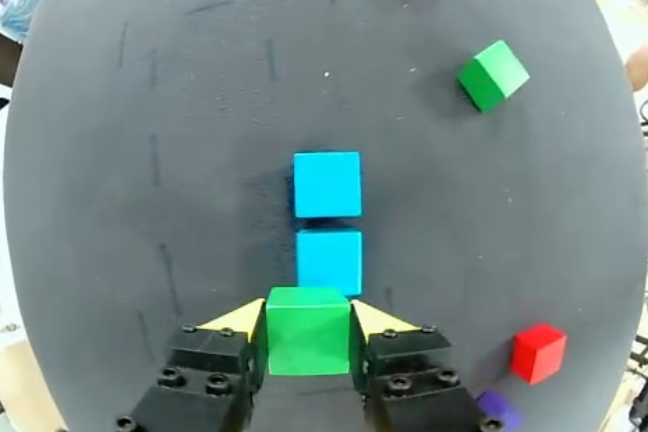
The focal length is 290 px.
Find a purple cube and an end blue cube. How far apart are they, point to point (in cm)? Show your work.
Purple cube: pixel (494, 403), depth: about 13.6 cm
End blue cube: pixel (326, 176), depth: about 13.4 cm
Gap across the image: about 20.1 cm
Depth gap = 13.6 - 13.4 = 0.2 cm
Straight-line distance = sqrt(gap across the image^2 + depth gap^2) = sqrt(20.1^2 + 0.2^2) = 20.1 cm
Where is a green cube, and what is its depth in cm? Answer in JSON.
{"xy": [494, 74], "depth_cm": 13.1}
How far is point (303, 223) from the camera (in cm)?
16.3
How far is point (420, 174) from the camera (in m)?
0.161
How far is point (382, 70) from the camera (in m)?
0.164
